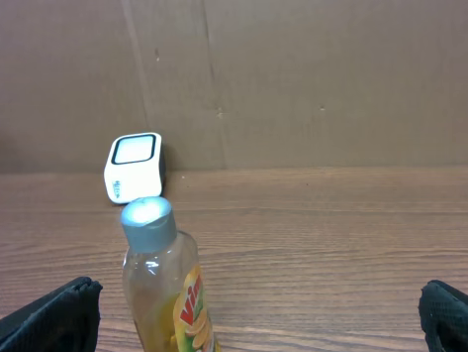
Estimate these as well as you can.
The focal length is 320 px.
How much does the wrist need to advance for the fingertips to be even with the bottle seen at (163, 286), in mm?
It's 83 mm.
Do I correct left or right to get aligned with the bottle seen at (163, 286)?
My answer: left.
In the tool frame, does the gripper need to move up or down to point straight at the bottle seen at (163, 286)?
The gripper should go down.
